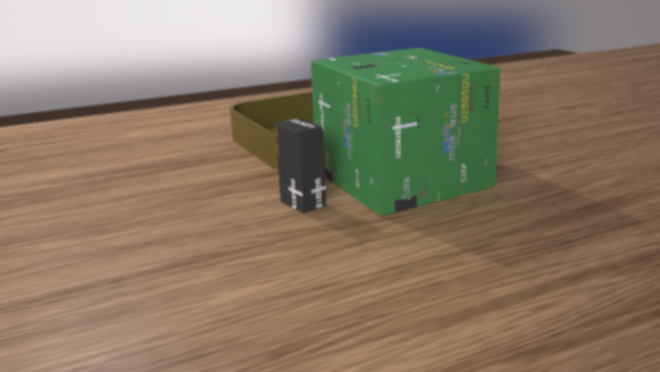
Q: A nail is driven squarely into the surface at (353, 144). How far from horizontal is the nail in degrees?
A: 0°
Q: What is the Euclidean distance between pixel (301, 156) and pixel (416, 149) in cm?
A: 7.1 centimeters
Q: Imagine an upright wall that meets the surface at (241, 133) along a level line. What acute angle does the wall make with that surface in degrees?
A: 0°
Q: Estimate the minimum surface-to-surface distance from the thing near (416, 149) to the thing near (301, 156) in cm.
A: 2.1 centimeters
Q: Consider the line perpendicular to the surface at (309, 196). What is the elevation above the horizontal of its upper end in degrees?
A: 0°
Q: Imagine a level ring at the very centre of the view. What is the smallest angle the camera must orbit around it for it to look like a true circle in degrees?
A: 68°
